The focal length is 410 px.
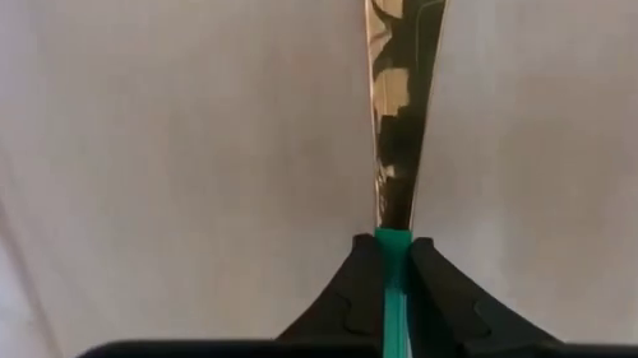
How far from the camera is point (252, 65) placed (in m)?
0.105

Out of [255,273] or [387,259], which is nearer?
[387,259]

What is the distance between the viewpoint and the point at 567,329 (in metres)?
0.123

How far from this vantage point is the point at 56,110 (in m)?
0.111

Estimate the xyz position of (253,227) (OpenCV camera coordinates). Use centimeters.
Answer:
(-1.8, 1.4, 11.8)

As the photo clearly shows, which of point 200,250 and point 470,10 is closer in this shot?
point 470,10

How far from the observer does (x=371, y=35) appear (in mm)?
100

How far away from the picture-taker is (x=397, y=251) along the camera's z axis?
0.309 ft

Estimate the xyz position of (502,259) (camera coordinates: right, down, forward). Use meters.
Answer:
(0.054, 0.024, 0.117)

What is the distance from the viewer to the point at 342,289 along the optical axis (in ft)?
0.237

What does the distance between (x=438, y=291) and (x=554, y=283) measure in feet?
0.230

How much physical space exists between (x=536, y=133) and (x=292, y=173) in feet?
0.219

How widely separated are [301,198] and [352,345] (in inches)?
3.19

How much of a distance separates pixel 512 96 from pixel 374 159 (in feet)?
0.130

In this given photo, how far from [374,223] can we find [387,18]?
0.054 m

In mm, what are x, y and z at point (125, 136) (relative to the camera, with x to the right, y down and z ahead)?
(-50, -11, 112)

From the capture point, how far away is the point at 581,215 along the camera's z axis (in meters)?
0.112

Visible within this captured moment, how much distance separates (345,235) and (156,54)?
0.223 ft

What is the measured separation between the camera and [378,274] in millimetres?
78

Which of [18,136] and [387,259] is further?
[18,136]

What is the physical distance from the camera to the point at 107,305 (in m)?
0.128
